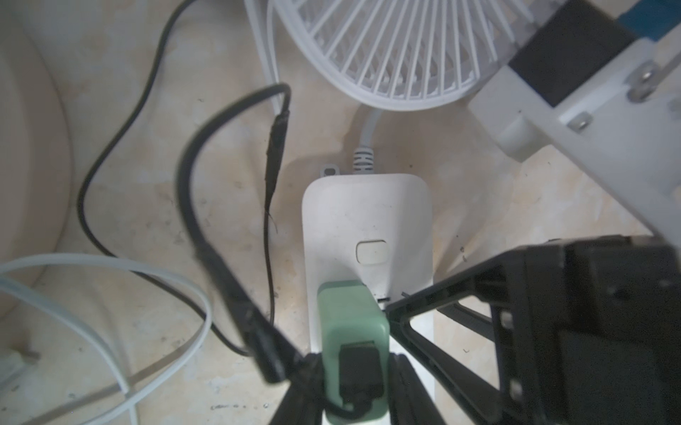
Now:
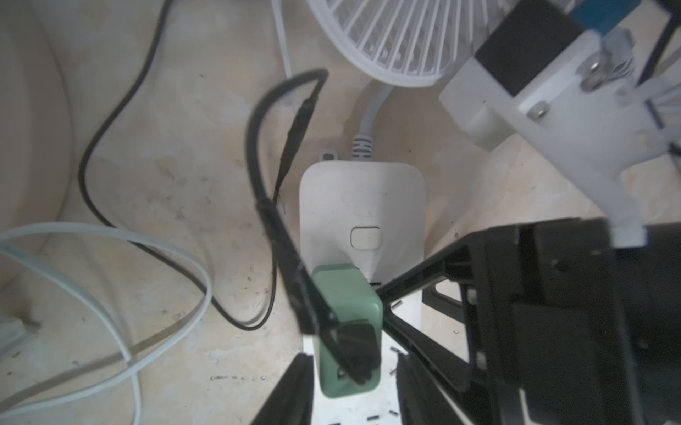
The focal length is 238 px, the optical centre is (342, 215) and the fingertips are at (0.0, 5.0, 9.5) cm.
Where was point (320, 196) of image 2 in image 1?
[323, 212]
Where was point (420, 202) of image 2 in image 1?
[427, 213]
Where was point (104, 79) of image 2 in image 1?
[104, 108]
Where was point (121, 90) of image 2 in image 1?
[121, 118]
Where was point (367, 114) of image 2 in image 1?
[367, 127]
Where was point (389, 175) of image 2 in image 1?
[394, 187]
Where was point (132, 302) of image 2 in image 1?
[130, 330]
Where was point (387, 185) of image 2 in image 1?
[391, 197]
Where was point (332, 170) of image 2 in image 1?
[334, 185]
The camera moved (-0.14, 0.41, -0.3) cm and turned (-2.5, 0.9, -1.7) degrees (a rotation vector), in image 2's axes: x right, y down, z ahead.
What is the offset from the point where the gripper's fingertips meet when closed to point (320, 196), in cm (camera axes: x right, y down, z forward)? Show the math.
Match in image 1: (323, 212)
Lens distortion: small, but non-square pixels can throw off triangulation
Depth by eye ≈ 11.8 cm
Right of the camera = (x - centre x) * depth / focal length = (320 - 342) * 11.8 / 238 = -1.1 cm
Down from the camera = (y - centre y) * depth / focal length = (196 - 215) * 11.8 / 238 = -0.9 cm
From the fingertips = (right, down, depth) - fingertips = (-1.1, -0.9, 11.8) - (0.0, 5.0, 9.5) = (-1.1, -5.9, 2.3) cm
Between the fingers? no
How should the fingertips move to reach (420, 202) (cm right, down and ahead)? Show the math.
Match in image 1: (427, 213)
Lens distortion: small
With the camera's turn undone = (427, 213) rotated by (2.5, -0.9, 1.7) degrees = (423, 205)
Disparity in x = 423 - 420 = 3 px, too small to triangulate
Depth by eye ≈ 13.0 cm
Right of the camera = (x - centre x) * depth / focal length = (420 - 342) * 13.0 / 238 = 4.3 cm
Down from the camera = (y - centre y) * depth / focal length = (202 - 215) * 13.0 / 238 = -0.7 cm
From the fingertips = (right, down, depth) - fingertips = (4.3, -0.7, 13.0) - (0.0, 5.0, 9.5) = (4.3, -5.7, 3.5) cm
Between the fingers? no
